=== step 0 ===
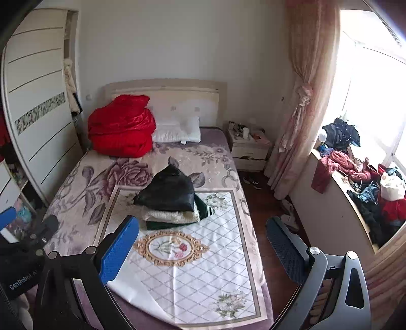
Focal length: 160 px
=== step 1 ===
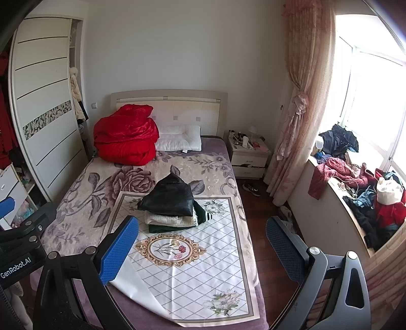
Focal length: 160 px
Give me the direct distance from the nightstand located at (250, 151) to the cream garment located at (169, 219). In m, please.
1.35 meters.

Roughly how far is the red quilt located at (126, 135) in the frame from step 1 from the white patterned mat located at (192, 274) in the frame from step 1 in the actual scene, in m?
1.36 meters.

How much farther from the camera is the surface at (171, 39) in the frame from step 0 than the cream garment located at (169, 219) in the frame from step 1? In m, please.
0.35 meters.

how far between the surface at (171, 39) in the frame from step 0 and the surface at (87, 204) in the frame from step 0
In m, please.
1.89 meters.

